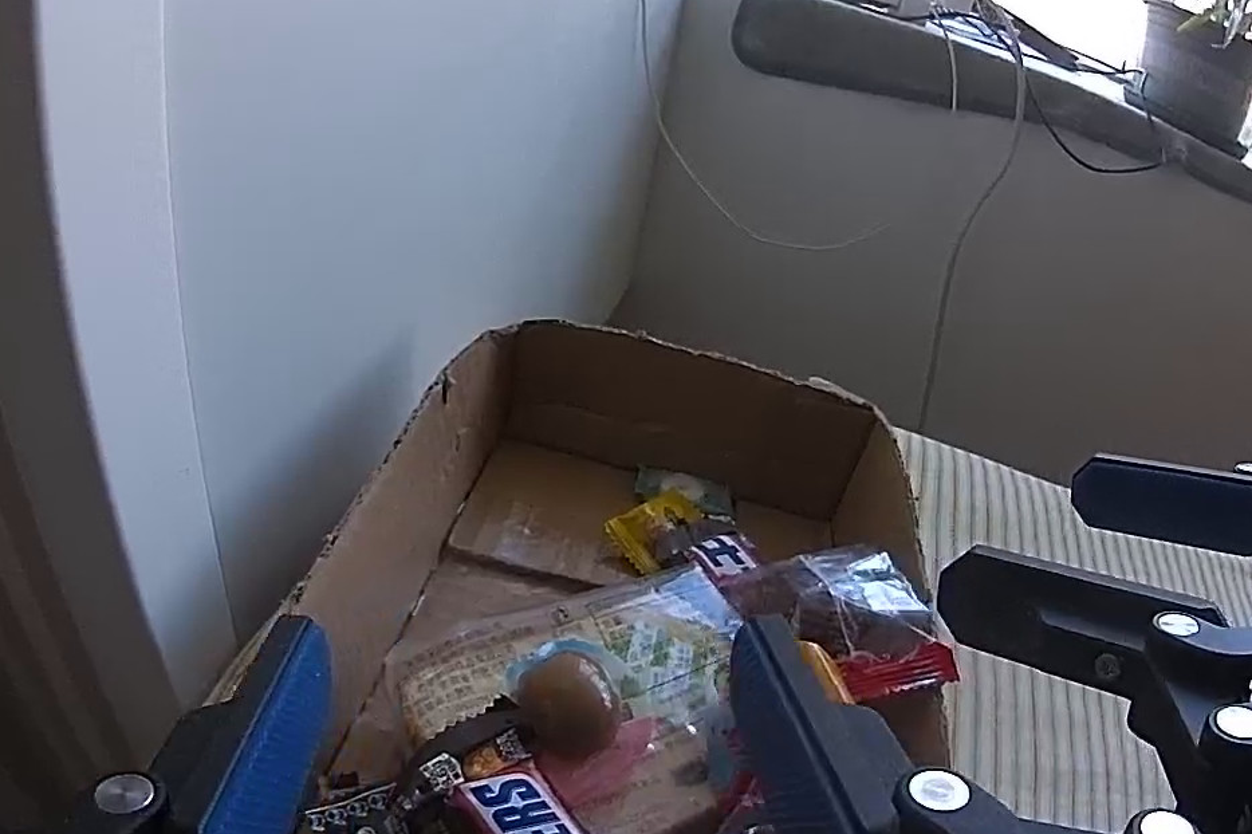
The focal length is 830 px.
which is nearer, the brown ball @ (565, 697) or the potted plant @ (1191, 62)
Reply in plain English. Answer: That's the brown ball.
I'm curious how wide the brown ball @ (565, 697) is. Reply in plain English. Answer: I'd say 0.023 meters.
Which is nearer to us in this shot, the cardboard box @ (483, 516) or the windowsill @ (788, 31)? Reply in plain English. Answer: The cardboard box, it seems.
